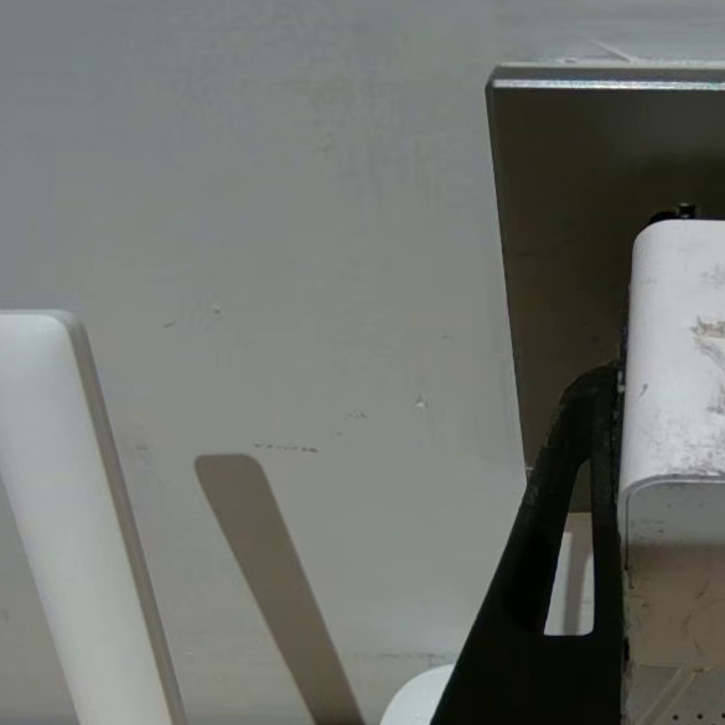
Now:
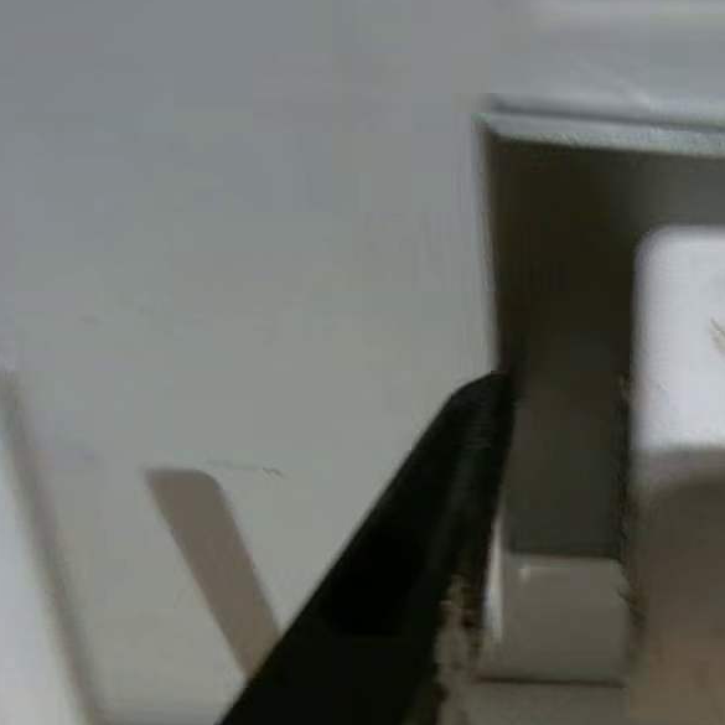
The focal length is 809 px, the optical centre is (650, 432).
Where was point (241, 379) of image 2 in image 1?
[281, 358]
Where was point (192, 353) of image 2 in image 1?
[237, 335]
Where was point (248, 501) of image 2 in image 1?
[290, 482]
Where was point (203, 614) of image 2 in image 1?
[250, 605]
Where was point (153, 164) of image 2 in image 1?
[200, 154]
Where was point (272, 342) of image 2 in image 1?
[309, 319]
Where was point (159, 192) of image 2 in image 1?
[205, 180]
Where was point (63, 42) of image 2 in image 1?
[122, 47]
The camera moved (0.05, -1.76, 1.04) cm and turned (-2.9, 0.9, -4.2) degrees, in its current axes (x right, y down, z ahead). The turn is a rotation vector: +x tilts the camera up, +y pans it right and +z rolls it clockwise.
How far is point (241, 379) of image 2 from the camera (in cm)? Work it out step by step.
Match in image 1: (281, 358)
Lens distortion: small
Corrected for the turn = (281, 358) rotated by (2.9, -0.9, 4.2) degrees = (271, 288)
Disparity in y = 288 - 379 = -91 px
Pixels from centre = 288 - 432 = -144 px
Depth = (focal length * move down - pixels from centre * move ahead) / disparity = (809 * (-1.76) - (-144) * 1.04) / (-91) = (-1423.84 - (-149.76)) / (-91) = -1274.08 / (-91) = 14.0 cm
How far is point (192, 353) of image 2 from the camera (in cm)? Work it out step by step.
Match in image 1: (237, 335)
Lens distortion: small
Corrected for the turn = (237, 335) rotated by (2.9, -0.9, 4.2) degrees = (227, 261)
Disparity in y = 261 - 353 = -92 px
Pixels from centre = 261 - 432 = -171 px
Depth = (focal length * move down - pixels from centre * move ahead) / disparity = (809 * (-1.76) - (-171) * 1.04) / (-92) = (-1423.84 - (-177.84)) / (-92) = -1246 / (-92) = 13.5 cm
